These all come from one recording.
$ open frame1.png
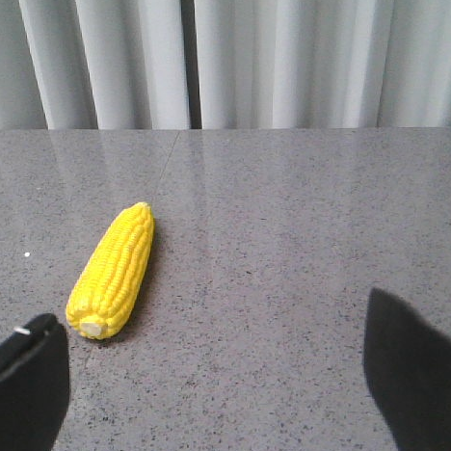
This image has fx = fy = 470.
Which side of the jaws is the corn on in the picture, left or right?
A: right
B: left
B: left
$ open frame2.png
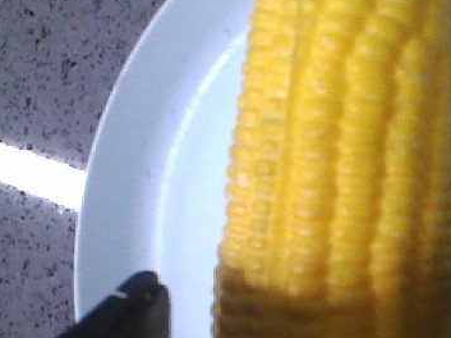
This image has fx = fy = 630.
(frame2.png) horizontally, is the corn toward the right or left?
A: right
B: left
A: right
